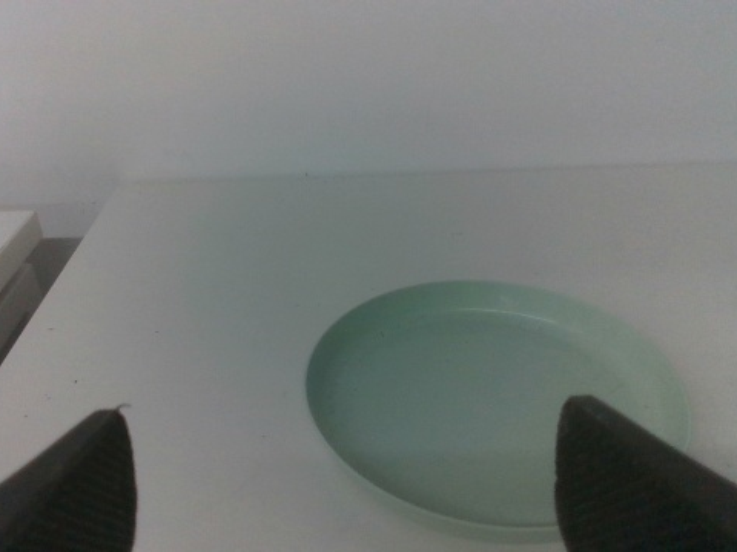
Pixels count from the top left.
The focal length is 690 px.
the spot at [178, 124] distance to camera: 595mm
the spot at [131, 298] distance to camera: 464mm
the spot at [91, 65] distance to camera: 563mm
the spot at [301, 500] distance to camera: 318mm
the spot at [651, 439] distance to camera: 103mm
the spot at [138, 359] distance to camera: 407mm
